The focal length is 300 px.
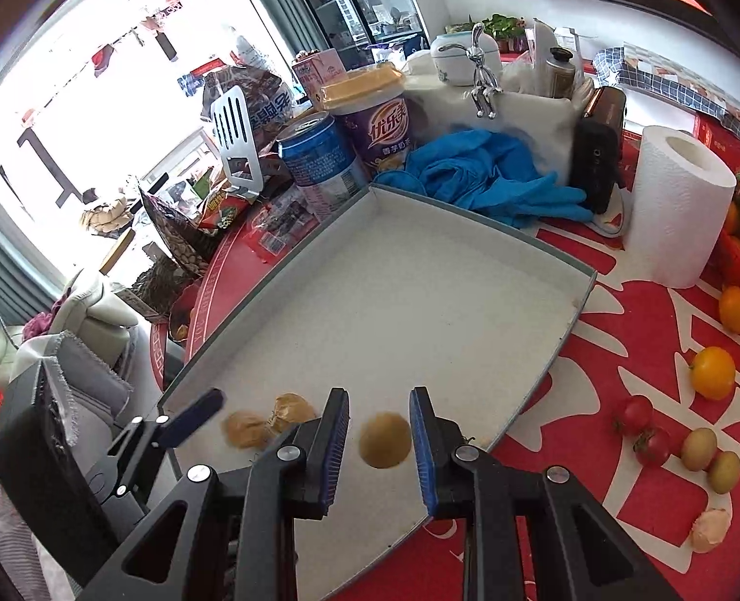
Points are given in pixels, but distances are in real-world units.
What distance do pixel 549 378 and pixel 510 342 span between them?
1.33 inches

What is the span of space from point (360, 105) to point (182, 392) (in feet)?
0.972

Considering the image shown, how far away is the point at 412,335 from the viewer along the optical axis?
198 mm

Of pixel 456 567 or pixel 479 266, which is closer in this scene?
pixel 456 567

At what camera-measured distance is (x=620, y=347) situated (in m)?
0.139

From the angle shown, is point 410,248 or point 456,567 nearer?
point 456,567

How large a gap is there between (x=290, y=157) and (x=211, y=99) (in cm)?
23.5

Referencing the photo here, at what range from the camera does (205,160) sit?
225.4 cm

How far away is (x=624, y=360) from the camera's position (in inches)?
5.26

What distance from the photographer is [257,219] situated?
13.64 inches

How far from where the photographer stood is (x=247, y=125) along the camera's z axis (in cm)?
25.2

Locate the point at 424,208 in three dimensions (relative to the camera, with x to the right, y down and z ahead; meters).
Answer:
(0.045, -0.077, 0.238)

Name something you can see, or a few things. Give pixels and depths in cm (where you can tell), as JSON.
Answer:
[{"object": "husked fruits", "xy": [269, 419]}, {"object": "purple cup", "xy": [376, 118], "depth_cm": 23.0}, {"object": "husked fruit", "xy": [711, 528]}, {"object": "orange tomato", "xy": [713, 373]}, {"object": "paper towel roll", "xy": [676, 206]}, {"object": "blue can", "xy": [318, 157], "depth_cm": 23.4}]

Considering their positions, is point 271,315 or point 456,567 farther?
point 271,315

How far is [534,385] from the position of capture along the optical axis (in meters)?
0.135

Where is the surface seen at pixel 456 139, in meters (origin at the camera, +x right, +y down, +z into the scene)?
(0.074, -0.142, 0.227)

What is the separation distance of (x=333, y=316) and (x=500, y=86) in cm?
23.4

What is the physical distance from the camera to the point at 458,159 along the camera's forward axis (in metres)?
0.231
